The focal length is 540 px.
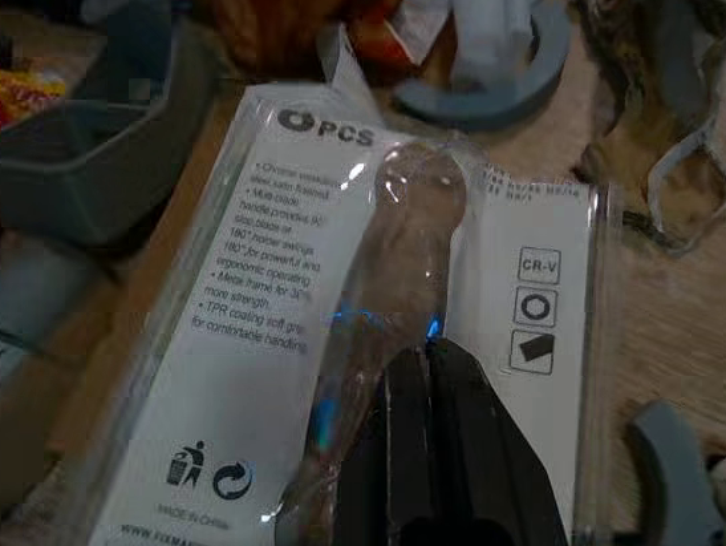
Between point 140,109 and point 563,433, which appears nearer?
point 563,433

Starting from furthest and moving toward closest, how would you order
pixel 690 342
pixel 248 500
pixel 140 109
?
pixel 140 109
pixel 690 342
pixel 248 500

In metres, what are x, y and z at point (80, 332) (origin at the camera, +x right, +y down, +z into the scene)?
(-0.084, 0.018, 0.163)

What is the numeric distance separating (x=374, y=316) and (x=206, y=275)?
0.145 feet

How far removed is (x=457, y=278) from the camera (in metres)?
0.136

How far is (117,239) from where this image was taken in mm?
178

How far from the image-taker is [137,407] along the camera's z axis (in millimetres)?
123

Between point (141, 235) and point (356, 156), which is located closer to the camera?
point (356, 156)

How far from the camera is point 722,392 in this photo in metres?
0.136

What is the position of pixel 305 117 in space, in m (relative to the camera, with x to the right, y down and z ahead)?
(-0.016, -0.044, 0.154)

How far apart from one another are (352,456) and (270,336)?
5.5 centimetres

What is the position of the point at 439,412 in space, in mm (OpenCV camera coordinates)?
(12, 21, 81)

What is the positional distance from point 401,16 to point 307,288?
109 millimetres

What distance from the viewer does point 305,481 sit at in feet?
0.351

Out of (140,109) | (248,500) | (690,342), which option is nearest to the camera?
(248,500)

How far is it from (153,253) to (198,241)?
3.7 cm

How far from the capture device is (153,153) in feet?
0.600

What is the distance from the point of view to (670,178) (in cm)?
16.1

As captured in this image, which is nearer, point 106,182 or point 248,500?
point 248,500

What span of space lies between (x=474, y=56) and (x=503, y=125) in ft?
0.081

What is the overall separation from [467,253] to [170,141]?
0.366 feet

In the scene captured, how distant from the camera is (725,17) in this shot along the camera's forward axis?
14.4 cm

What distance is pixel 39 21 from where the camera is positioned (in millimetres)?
251
